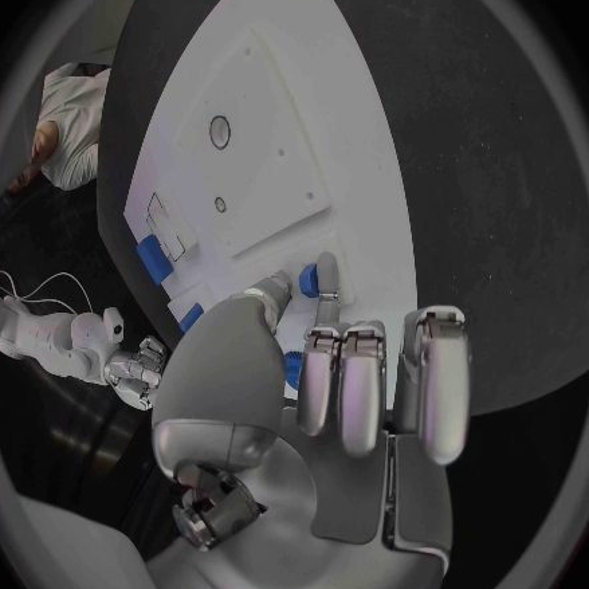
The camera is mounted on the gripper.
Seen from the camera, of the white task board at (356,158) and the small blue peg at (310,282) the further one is the small blue peg.
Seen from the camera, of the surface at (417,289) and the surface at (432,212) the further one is the surface at (417,289).
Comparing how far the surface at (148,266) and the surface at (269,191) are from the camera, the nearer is the surface at (269,191).
